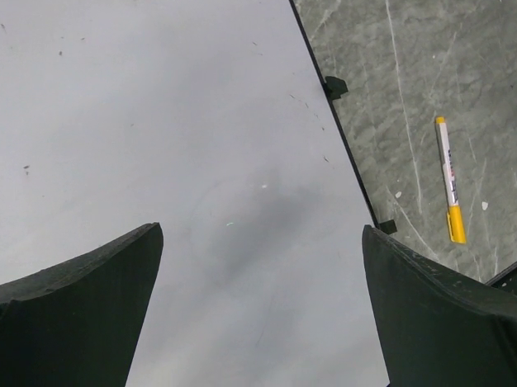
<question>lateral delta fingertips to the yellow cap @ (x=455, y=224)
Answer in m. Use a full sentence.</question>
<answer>In the left-right direction, the yellow cap @ (x=455, y=224) is displaced from the claw by 0.200 meters to the right.</answer>
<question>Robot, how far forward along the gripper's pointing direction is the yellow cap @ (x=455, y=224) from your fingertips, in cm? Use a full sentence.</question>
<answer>Ignoring sideways offset, the yellow cap @ (x=455, y=224) is ahead of the fingertips along the tool axis by 13.7 centimeters.</answer>
